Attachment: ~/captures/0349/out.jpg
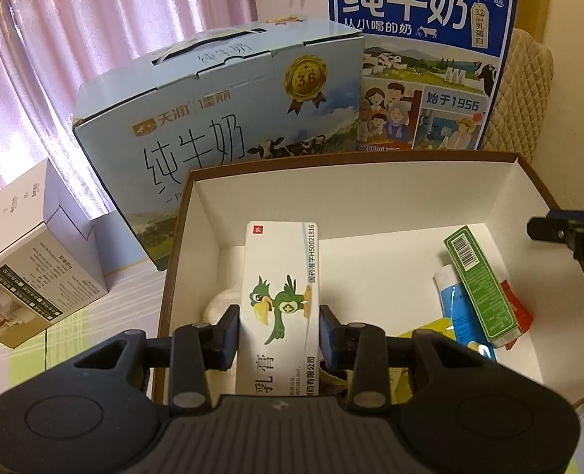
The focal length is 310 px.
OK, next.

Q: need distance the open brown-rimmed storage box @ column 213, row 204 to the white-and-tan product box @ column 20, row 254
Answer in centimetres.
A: 20.9 centimetres
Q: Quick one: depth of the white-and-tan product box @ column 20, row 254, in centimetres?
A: 21.2 centimetres
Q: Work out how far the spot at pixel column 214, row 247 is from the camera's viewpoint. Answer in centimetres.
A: 32.2 centimetres
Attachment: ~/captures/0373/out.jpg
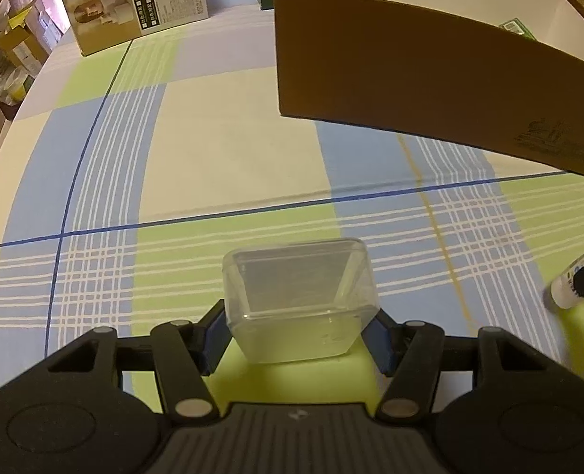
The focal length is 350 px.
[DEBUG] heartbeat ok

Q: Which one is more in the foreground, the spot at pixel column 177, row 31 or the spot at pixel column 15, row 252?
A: The spot at pixel column 15, row 252
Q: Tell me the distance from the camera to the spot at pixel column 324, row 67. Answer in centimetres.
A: 24.6 centimetres
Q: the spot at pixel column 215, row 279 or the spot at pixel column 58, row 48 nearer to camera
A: The spot at pixel column 215, row 279
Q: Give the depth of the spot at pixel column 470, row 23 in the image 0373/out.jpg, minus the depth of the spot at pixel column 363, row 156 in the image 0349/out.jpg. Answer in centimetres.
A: -8.5 centimetres
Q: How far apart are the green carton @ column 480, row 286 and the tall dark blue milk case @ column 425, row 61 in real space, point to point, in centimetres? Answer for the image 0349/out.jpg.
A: 26.6 centimetres
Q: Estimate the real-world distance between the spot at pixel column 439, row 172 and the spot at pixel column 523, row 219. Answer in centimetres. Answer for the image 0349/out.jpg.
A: 11.7 centimetres
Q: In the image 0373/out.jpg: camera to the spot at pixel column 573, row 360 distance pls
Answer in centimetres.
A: 18.7 centimetres
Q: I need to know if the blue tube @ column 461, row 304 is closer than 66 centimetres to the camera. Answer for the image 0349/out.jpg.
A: Yes
